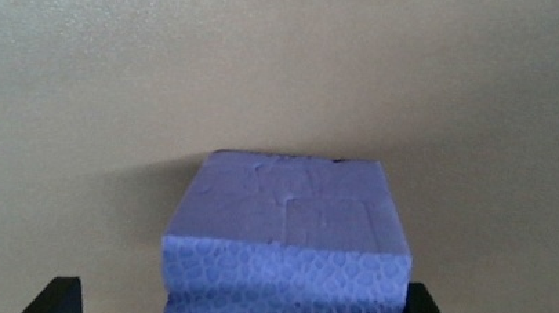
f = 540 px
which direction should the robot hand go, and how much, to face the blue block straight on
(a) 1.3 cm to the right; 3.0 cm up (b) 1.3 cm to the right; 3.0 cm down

(a) 1.3 cm to the right; 3.0 cm up

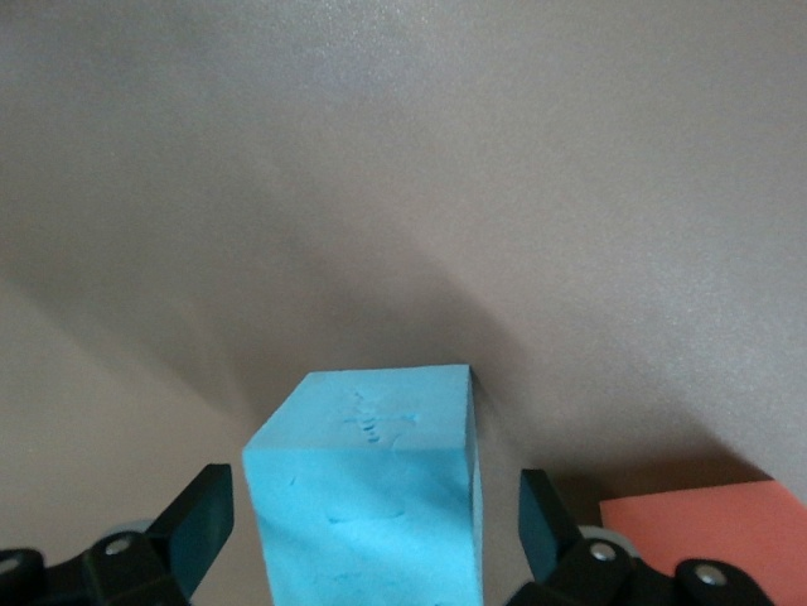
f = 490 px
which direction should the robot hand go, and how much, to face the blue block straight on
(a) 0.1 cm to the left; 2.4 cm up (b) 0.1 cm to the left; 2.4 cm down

(a) 0.1 cm to the left; 2.4 cm up

